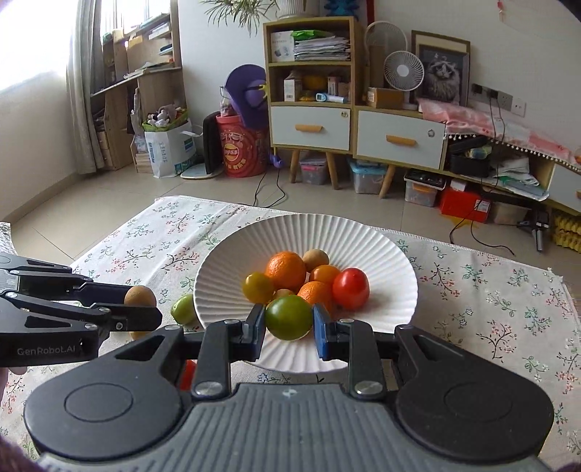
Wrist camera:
Q1. Turned a quarter turn clockwise, would the red tomato at [352, 284] sit above the green tomato at [257, 285] in the picture?
A. no
B. yes
A1. A.

Q2. Which direction, left or right, should a viewer glance to move from the red tomato at [352, 284] over to the green tomato at [257, 285] in this picture?
A. left
B. right
A2. A.

Q3. If something moved straight from the lens to each object at the same pace, which trip, to the tan fruit at [315, 257] or the green fruit at [289, 315], would be quicker?
A. the tan fruit
B. the green fruit
A3. B.

